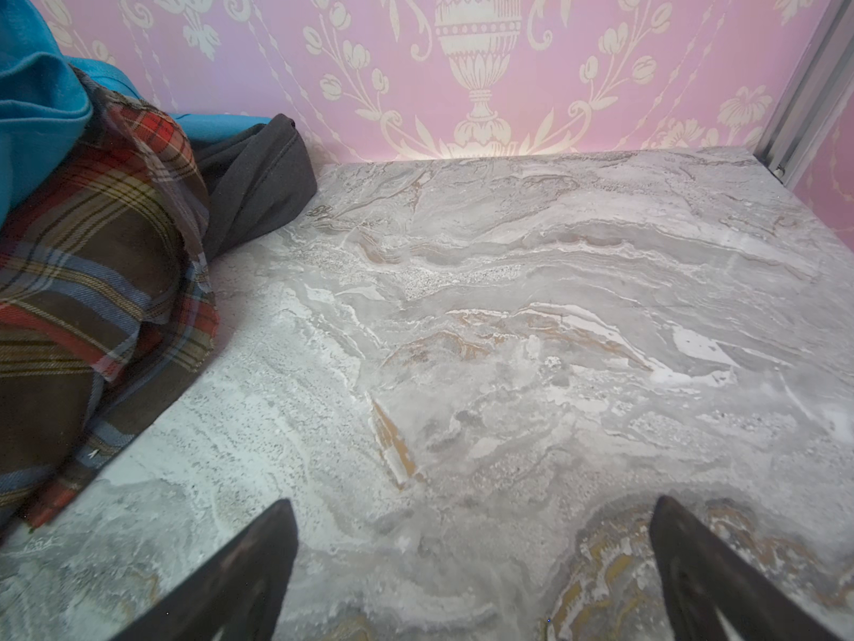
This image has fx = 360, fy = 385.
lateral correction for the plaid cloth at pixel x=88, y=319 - left
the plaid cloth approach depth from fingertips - 10 cm
